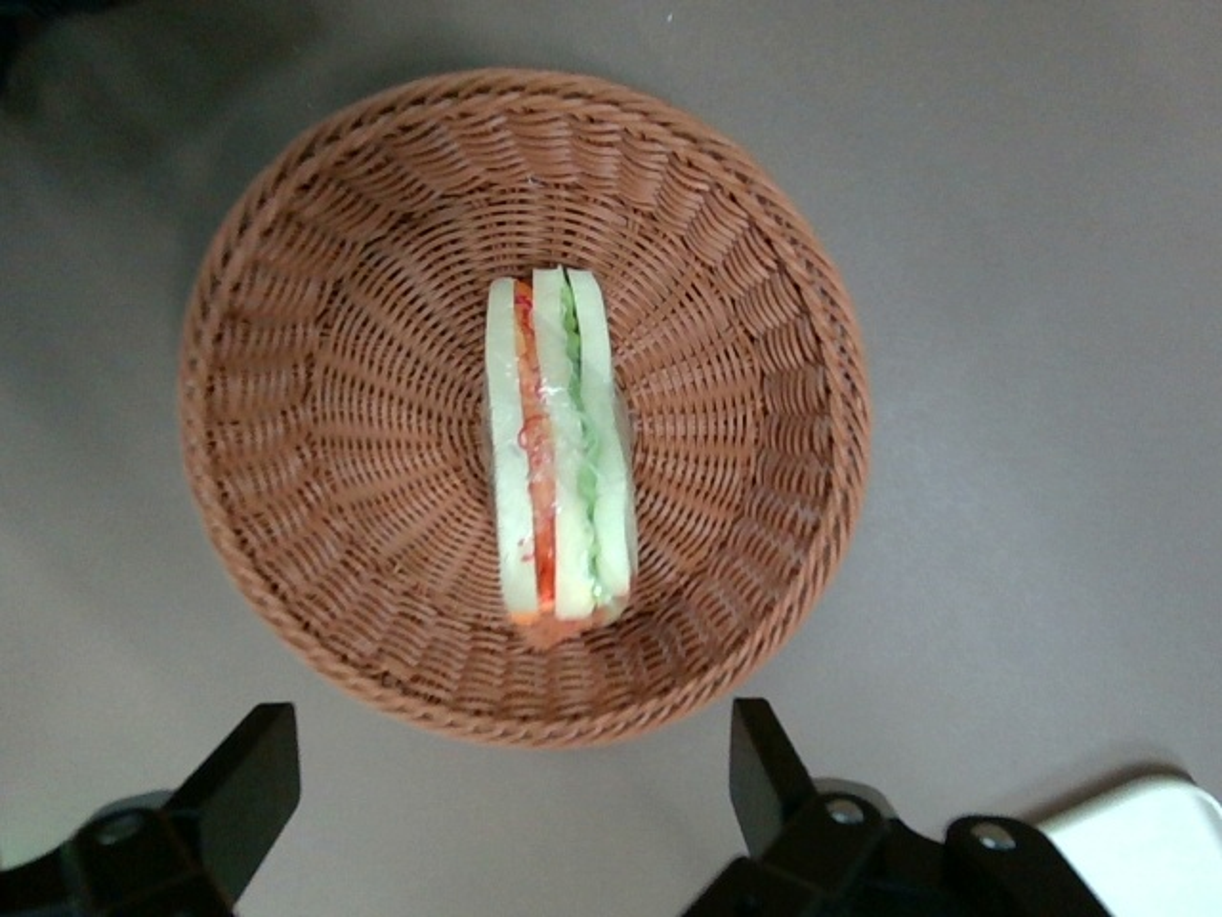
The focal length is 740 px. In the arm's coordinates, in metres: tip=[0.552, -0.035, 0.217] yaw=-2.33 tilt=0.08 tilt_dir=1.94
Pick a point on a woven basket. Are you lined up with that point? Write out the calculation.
Woven basket: at (333, 390)
Where the gripper would land: (588, 557)
Error right in the image ≈ -0.128 m
Error up in the image ≈ 0.043 m
Image right, in the arm's axes = (cos(yaw), sin(yaw)) = (cos(-2.33), sin(-2.33)) = (-0.688, -0.725)
Image up, in the arm's axes = (-sin(yaw), cos(yaw)) = (0.725, -0.688)
Move = error right × image right + error up × image up = -0.128 × (-0.688, -0.725) + 0.043 × (0.725, -0.688) = (0.119, 0.063) m
New position = tip + move = (0.552, -0.035) + (0.119, 0.063) = (0.671, 0.028) m
Distance to move = √(0.119² + 0.063²) = 0.135 m
Lined up (within 0.02 m)? 0.135 ≥ 0.02, so no
